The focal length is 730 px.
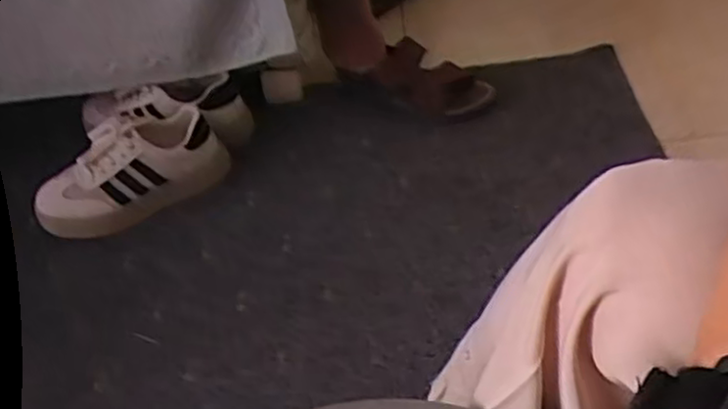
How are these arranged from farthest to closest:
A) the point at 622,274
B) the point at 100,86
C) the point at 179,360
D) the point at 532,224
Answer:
the point at 100,86 → the point at 532,224 → the point at 179,360 → the point at 622,274

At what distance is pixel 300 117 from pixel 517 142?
0.316 meters

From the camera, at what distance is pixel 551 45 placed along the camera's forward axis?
215.6cm

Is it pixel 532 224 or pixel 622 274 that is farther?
pixel 532 224

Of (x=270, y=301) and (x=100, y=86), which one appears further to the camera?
(x=100, y=86)

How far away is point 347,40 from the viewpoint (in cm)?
107.0

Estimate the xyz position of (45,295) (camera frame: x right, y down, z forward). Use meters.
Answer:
(-0.389, 0.112, 0.889)

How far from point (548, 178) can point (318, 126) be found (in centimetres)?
33.5

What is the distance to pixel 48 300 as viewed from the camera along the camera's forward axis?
0.883 meters

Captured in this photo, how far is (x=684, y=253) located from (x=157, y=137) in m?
0.812

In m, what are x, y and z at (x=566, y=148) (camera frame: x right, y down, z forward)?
(0.275, -0.076, 0.990)

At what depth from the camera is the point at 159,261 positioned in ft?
3.016

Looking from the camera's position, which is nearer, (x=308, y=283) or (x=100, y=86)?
(x=308, y=283)

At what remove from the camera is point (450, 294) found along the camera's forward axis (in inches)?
32.65

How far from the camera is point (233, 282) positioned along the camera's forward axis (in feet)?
2.914

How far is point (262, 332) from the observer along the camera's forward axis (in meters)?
0.833

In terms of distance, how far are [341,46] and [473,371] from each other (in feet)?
2.260

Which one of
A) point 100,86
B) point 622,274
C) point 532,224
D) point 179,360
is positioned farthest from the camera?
point 100,86

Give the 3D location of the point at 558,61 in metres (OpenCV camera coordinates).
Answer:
(0.293, -0.216, 1.097)

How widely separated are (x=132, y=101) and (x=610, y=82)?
0.687 meters

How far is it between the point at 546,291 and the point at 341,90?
78.5 centimetres

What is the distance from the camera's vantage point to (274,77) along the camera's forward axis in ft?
3.564

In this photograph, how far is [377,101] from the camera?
1.066 meters
